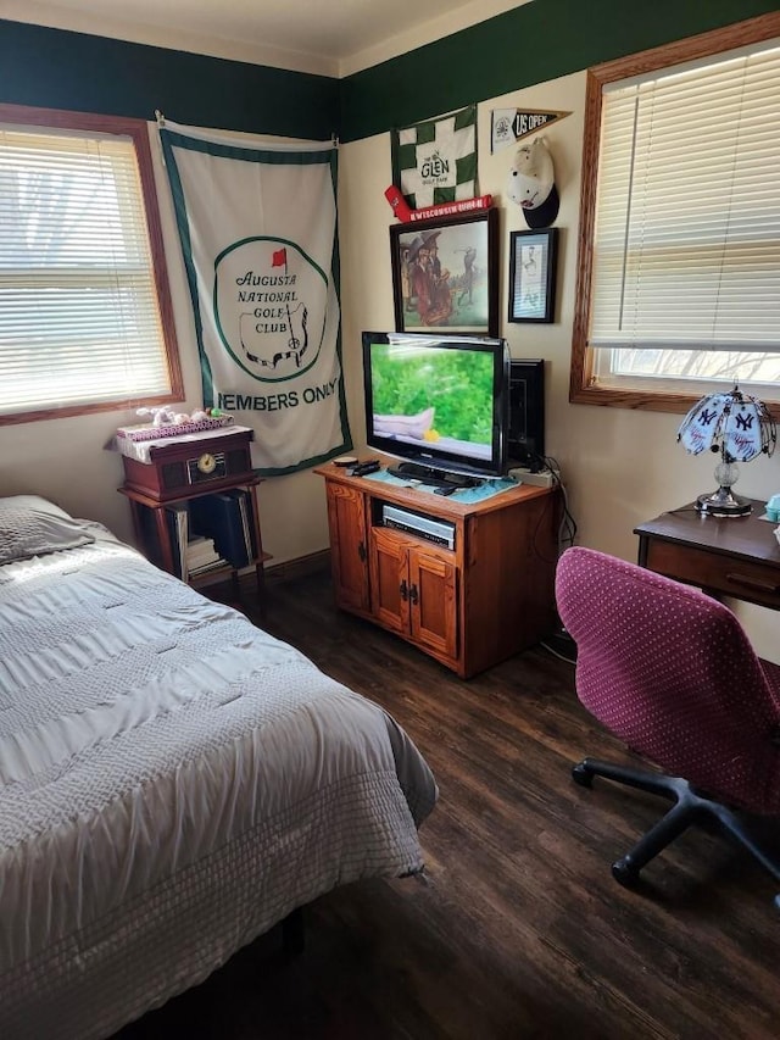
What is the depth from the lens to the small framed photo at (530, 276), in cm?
267.6
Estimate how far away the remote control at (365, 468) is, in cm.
306.3
